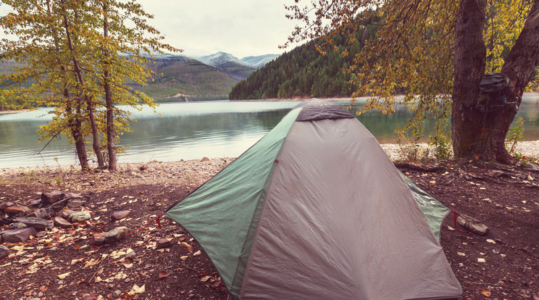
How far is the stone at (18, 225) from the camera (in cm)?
421.9
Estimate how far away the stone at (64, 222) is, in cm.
450.4
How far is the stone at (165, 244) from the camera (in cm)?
389.5
